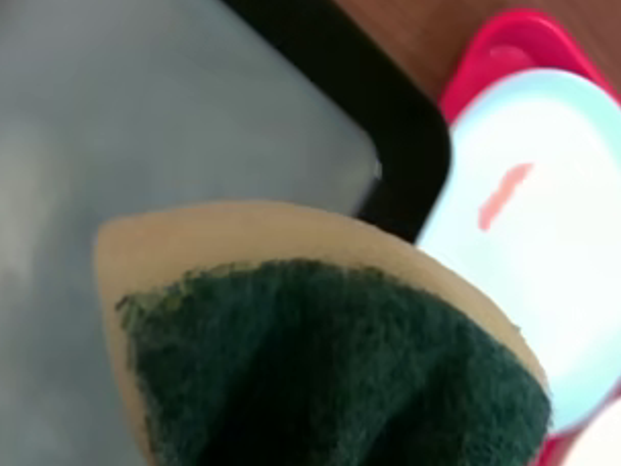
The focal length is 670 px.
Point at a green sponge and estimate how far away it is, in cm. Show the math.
Location: (346, 411)
Edge pixels: (159, 463), (470, 319)
Size in the image = sqrt((470 - 159)^2 + (463 - 319)^2) = 343 px
Physical size: about 4.1 cm
Depth = focal length * physical size / size in the image = 670 * 4.1 / 343 = 8.0 cm
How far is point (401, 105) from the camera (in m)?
0.27
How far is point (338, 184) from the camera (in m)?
0.29
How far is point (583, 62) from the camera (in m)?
0.35
